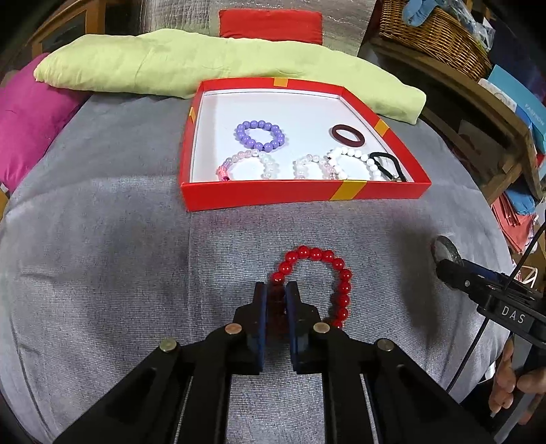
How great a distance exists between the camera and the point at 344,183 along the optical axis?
16.3 centimetres

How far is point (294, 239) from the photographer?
157 mm

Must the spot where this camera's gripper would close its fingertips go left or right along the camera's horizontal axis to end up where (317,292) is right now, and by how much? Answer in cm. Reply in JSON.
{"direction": "right", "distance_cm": 3.1}

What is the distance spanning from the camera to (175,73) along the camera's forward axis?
0.24 meters

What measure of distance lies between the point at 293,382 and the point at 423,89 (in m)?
1.18

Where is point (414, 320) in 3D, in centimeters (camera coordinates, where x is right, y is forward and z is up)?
(11.5, 13.2, -7.0)

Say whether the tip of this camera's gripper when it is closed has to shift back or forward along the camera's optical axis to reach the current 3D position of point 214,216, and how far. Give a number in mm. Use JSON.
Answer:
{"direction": "forward", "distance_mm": 31}

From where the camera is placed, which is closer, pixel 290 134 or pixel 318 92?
pixel 290 134

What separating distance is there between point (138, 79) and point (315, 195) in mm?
342

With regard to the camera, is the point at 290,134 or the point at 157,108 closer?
the point at 290,134

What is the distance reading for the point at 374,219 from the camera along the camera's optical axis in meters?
0.18

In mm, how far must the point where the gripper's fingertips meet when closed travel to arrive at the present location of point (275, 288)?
4

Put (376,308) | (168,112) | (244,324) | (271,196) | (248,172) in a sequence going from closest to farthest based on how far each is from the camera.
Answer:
(244,324), (376,308), (271,196), (248,172), (168,112)

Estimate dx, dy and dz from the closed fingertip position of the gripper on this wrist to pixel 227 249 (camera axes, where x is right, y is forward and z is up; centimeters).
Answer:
(-3.2, 1.5, 2.4)

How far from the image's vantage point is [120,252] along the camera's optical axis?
129 mm

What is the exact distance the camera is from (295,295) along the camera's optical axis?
0.11 metres

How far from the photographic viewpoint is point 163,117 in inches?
9.44

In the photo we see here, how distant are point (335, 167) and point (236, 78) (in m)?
0.24

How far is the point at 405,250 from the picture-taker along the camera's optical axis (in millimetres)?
167

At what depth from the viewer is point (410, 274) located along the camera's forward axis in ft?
0.50

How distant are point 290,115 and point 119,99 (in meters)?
0.33

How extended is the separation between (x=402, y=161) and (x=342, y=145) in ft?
0.29

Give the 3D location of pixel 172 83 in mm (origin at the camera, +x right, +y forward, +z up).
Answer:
(-166, 249, 249)

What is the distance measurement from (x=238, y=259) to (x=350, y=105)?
0.35 m

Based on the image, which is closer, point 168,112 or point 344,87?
point 168,112

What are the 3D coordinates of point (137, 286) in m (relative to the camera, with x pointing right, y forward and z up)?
(-0.093, 0.119, -0.035)

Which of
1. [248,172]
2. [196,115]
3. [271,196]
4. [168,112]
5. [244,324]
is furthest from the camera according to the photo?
[168,112]
